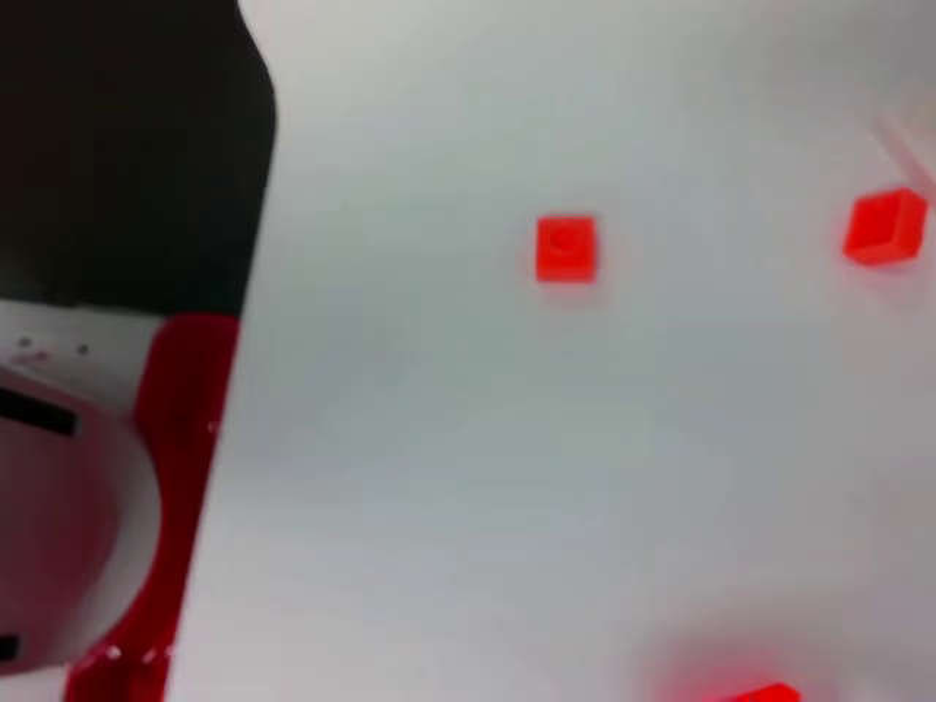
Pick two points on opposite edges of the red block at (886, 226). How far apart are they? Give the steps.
Actual size: about 1.8 cm
Edge pixels: (879, 263), (893, 193)
Apparent size = sqrt((893 - 879)^2 + (263 - 193)^2) = 71 px
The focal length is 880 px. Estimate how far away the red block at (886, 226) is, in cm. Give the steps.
Depth = focal length * actual size / apparent size = 880 * 1.8 / 71 = 22.3 cm
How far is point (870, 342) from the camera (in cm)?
23.2
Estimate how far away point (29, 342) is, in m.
0.762
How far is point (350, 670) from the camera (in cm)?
22.6
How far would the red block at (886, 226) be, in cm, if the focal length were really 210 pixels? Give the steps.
Depth = focal length * actual size / apparent size = 210 * 1.8 / 71 = 5.3 cm
